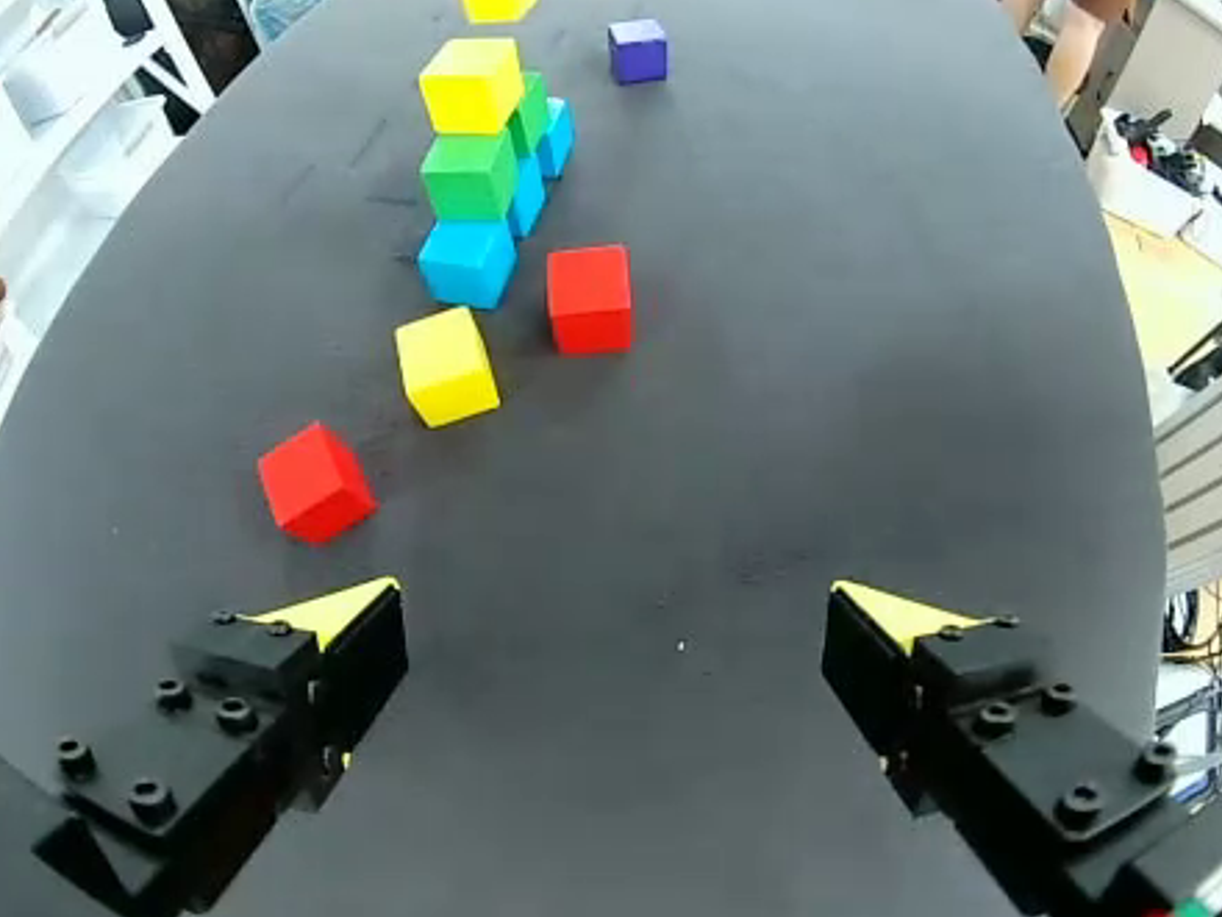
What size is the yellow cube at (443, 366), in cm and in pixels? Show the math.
Real size ≈ 4.1 cm
Edges: (428, 316), (460, 417)
Size in the image = √((460 − 428)² + (417 − 316)²) = 106 px
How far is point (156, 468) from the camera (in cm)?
22.3
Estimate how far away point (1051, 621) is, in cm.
16.9
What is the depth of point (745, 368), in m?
0.23
